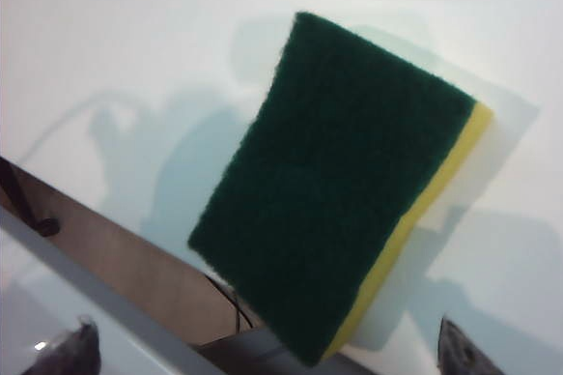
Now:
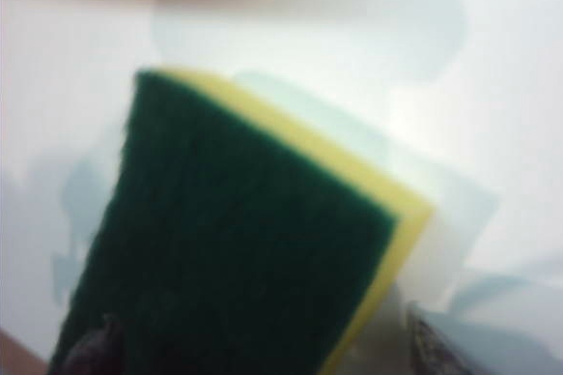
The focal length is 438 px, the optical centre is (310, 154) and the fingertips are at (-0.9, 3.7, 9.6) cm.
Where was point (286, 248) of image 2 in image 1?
[394, 125]
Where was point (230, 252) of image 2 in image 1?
[351, 131]
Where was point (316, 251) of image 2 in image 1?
[415, 125]
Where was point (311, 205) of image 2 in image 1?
[415, 95]
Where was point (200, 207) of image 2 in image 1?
[332, 102]
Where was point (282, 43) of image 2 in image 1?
[387, 7]
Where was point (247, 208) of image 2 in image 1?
[367, 101]
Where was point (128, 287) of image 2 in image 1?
[269, 162]
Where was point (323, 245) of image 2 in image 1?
[421, 120]
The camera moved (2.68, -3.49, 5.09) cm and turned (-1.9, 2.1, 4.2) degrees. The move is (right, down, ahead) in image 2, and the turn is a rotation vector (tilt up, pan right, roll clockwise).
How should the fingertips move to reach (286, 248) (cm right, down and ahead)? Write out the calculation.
Same point in image 1: (394, 125)
Lens distortion: small
Corrected for the turn = (394, 125) rotated by (1.9, -2.1, -4.2) degrees = (375, 105)
Parallax in y = 105 - 248 = -143 px
Pixels from centre = 105 - 154 = -49 px
Depth = (focal length * move down - pixels from centre * move ahead) / parallax = (438 * (-3.49) - (-49) * 5.09) / (-143) = (-1528.62 - (-249.41)) / (-143) = -1279.21 / (-143) = 8.9 cm
Right of the camera = (x - centre x) * depth / focal length = (286 - 310) * 8.9 / 438 = -0.5 cm
Down from the camera = (y - centre y) * depth / focal length = (248 - 154) * 8.9 / 438 = 1.9 cm
From the fingertips = (right, down, depth) - fingertips = (-0.5, 1.9, 8.9) - (-0.9, 3.7, 9.6) = (0.4, -1.8, -0.7) cm
Would the fingertips close on that exact spot? no
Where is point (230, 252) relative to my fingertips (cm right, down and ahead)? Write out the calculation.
Same point in image 1: (351, 131)
Lens distortion: small
Corrected for the turn = (351, 131) rotated by (1.9, -2.1, -4.2) degrees = (333, 114)
Parallax in y = 114 - 252 = -138 px
Pixels from centre = 114 - 154 = -40 px
Depth = (focal length * move down - pixels from centre * move ahead) / parallax = (438 * (-3.49) - (-40) * 5.09) / (-138) = (-1528.62 - (-203.6)) / (-138) = -1325.02 / (-138) = 9.6 cm
Right of the camera = (x - centre x) * depth / focal length = (230 - 310) * 9.6 / 438 = -1.8 cm
Down from the camera = (y - centre y) * depth / focal length = (252 - 154) * 9.6 / 438 = 2.1 cm
From the fingertips = (right, down, depth) - fingertips = (-1.8, 2.1, 9.6) - (-0.9, 3.7, 9.6) = (-0.9, -1.6, 0.0) cm
Would the fingertips close on that exact spot? maybe
